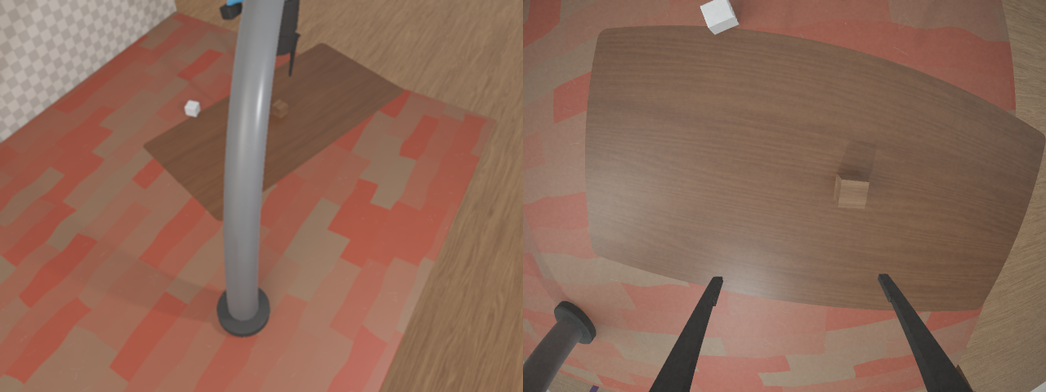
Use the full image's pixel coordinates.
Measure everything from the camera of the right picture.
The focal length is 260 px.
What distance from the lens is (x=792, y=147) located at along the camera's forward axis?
25.0cm

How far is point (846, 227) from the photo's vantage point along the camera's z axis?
27.4 centimetres

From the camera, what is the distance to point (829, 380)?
361 millimetres

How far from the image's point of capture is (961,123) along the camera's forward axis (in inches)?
9.36

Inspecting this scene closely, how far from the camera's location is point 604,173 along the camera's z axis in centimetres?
25.8

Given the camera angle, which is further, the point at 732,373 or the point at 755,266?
the point at 732,373

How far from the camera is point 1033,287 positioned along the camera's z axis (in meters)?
1.470

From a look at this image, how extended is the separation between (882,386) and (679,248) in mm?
422

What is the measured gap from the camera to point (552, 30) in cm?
20.0

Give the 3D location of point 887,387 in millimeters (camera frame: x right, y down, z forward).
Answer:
(190, 357, 375)

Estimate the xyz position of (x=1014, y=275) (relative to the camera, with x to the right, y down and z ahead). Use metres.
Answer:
(1.746, 0.598, 1.411)

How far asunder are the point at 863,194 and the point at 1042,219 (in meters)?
2.110

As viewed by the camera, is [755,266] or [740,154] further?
[755,266]

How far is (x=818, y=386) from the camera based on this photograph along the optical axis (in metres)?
0.365

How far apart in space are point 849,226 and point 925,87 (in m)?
0.167

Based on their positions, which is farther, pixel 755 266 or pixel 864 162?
pixel 755 266

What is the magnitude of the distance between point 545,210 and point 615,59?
0.242 m
